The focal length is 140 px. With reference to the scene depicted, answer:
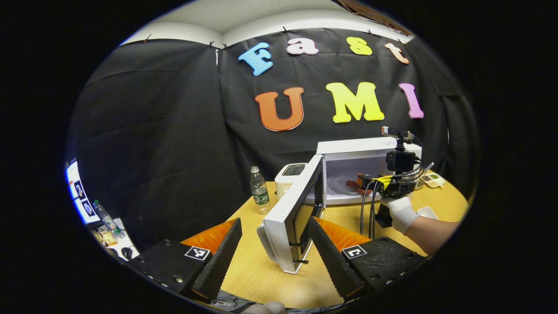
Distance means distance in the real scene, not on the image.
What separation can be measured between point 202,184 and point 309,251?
26.97 inches

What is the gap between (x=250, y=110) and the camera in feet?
2.667

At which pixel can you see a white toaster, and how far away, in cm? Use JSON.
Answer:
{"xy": [290, 173], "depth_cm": 53.3}

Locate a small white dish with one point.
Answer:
(427, 212)

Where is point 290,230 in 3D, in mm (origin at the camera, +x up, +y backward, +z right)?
(-108, -165, 18)

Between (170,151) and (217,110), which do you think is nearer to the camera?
(170,151)

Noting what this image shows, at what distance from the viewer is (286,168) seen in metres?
0.609

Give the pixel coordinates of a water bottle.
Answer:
(260, 191)

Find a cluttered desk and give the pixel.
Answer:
(108,231)

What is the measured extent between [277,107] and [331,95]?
340mm

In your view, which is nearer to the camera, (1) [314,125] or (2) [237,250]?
(2) [237,250]

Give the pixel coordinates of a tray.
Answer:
[433, 179]

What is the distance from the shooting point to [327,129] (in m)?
0.767

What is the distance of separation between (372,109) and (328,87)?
314 mm

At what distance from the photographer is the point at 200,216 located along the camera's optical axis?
69.0cm

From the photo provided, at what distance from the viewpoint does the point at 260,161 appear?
0.890 metres

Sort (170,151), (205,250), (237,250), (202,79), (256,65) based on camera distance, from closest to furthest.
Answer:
(205,250)
(237,250)
(170,151)
(202,79)
(256,65)

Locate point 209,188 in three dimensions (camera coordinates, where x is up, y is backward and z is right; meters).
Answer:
(-0.199, -0.751, -0.407)

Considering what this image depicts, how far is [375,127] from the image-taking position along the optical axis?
67.8cm

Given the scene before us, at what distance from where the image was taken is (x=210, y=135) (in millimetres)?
748

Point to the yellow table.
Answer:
(253, 266)

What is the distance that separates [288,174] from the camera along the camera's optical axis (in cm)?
52.5

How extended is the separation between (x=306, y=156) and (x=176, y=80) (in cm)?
96.5
